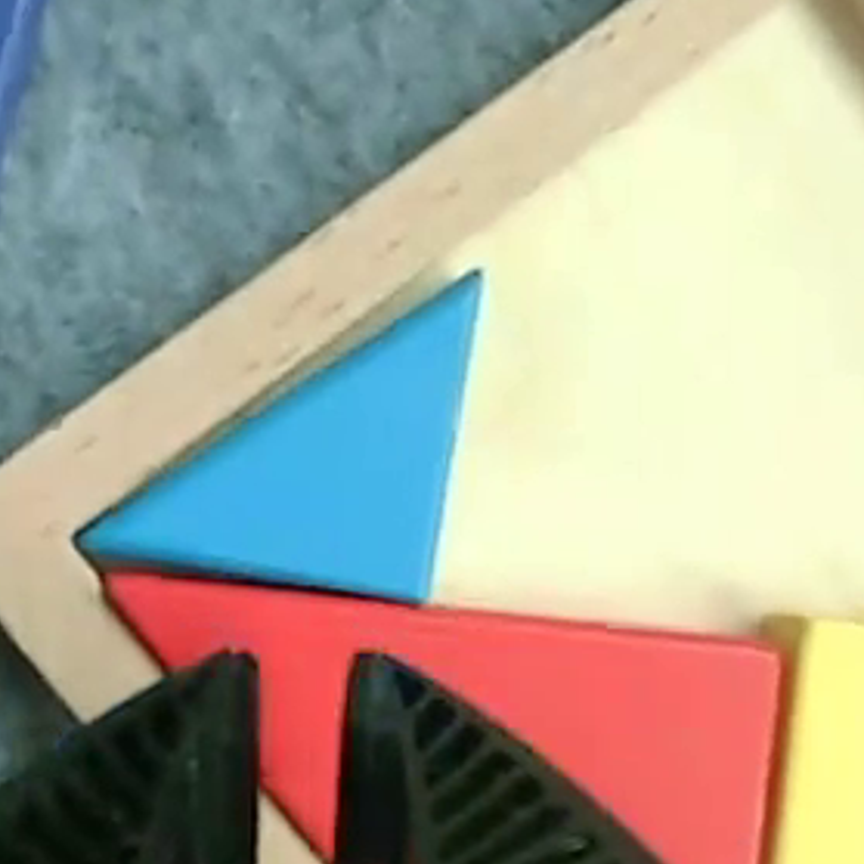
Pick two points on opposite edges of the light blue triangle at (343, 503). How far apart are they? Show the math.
Actual size ≈ 2.4 cm
Edges: (274, 401), (412, 603)
Apparent size = sqrt((412 - 274)^2 + (603 - 401)^2) = 245 px
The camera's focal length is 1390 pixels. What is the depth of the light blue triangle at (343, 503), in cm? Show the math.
Depth = focal length * actual size / apparent size = 1390 * 2.4 / 245 = 13.6 cm
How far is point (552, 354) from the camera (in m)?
0.148
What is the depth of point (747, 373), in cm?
15.2
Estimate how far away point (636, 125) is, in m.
0.150
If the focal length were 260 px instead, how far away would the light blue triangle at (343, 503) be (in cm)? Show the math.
Depth = focal length * actual size / apparent size = 260 * 2.4 / 245 = 2.5 cm
